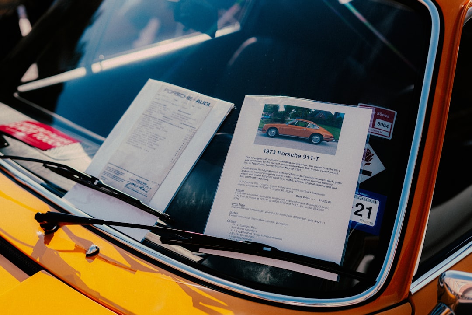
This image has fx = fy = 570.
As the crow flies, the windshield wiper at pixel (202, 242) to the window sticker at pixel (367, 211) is 0.268 meters.
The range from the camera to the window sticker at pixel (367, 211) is 0.911 meters.
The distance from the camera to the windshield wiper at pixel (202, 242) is 0.897 meters.
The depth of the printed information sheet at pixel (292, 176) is 0.921 meters.
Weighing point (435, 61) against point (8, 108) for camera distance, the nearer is point (435, 61).
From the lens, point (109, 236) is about 0.945 meters away.
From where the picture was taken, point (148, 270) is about 0.898 meters away.
